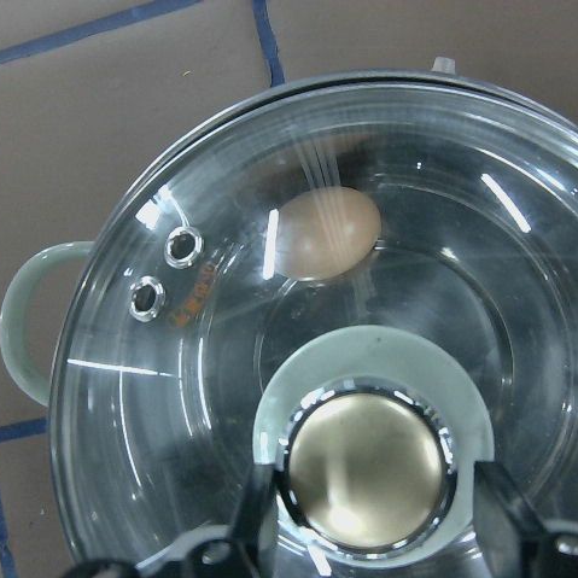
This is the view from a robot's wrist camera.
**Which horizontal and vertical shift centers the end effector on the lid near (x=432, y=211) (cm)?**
Translate 3.5 centimetres right and 8.6 centimetres up.

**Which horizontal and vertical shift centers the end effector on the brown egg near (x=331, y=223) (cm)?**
Translate 1.3 centimetres left and 8.0 centimetres up.

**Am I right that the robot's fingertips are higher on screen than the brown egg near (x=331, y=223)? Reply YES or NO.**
NO.

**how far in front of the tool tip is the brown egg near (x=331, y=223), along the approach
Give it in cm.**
Approximately 11.3 centimetres.

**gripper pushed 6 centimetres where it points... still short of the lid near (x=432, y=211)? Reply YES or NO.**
YES

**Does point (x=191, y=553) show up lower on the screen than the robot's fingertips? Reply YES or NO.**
YES.

